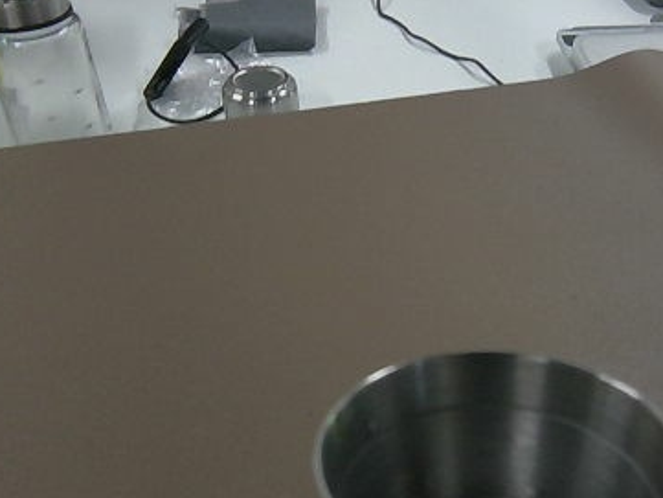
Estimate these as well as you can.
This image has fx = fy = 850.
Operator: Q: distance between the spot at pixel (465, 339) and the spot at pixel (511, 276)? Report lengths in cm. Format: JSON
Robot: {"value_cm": 4.4}
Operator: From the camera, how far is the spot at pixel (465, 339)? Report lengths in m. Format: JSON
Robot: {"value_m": 0.344}
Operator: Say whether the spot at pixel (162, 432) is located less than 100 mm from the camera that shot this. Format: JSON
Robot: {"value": false}
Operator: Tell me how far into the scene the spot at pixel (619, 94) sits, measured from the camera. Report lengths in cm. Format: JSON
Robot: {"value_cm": 49.1}
